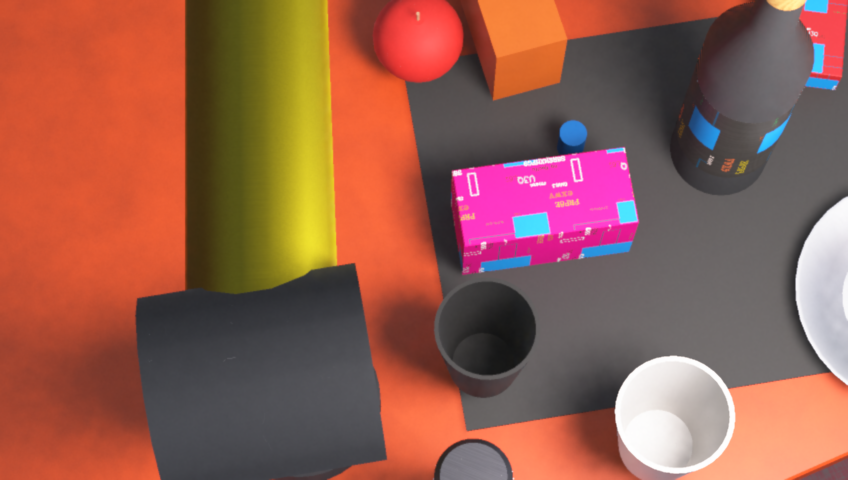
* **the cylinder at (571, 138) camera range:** 4.6 ft
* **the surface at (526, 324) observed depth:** 4.3 ft
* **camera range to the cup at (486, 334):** 4.6 ft
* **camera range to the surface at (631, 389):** 4.3 ft
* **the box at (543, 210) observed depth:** 4.4 ft
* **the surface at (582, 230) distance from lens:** 4.4 ft
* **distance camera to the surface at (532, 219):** 4.4 ft
